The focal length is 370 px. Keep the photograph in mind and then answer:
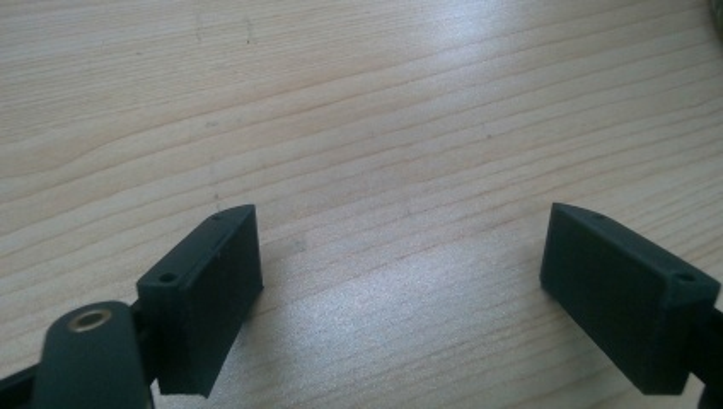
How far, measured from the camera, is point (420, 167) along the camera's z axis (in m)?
0.126

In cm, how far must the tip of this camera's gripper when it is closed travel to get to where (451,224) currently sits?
1.9

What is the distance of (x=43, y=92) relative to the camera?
14.0cm

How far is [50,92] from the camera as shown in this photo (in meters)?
0.140

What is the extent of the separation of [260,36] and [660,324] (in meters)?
0.159

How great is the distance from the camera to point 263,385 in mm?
97

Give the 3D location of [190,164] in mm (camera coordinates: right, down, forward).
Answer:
(-59, -14, 126)

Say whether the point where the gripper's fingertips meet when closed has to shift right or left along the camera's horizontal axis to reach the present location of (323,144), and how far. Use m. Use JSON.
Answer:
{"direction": "left", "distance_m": 0.023}

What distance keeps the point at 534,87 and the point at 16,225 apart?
0.607 ft

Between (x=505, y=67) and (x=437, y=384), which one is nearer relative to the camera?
(x=437, y=384)

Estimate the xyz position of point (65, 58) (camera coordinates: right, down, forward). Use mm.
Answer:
(-119, -59, 148)

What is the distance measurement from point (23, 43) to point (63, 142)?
0.061 m

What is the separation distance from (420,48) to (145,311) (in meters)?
0.136

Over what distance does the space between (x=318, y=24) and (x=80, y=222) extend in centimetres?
11.6

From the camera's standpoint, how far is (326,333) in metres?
0.103

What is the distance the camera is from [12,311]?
104 millimetres

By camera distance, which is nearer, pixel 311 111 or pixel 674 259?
pixel 674 259

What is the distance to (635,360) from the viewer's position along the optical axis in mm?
67

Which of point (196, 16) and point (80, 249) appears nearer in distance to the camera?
point (80, 249)

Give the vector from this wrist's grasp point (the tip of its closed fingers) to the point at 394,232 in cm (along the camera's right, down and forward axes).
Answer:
(0.1, 0.1, 0.2)

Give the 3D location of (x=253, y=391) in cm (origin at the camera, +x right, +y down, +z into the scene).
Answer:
(-2.8, 4.9, 9.6)

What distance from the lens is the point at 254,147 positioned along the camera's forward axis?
0.129 m

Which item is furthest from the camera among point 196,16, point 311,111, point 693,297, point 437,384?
point 196,16

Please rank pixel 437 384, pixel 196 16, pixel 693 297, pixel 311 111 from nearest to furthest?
pixel 693 297 → pixel 437 384 → pixel 311 111 → pixel 196 16

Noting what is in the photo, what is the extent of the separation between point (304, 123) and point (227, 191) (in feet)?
0.119

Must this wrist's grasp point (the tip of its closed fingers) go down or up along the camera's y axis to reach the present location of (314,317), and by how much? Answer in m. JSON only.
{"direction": "down", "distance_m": 0.024}

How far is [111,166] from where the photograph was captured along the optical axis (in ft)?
0.411
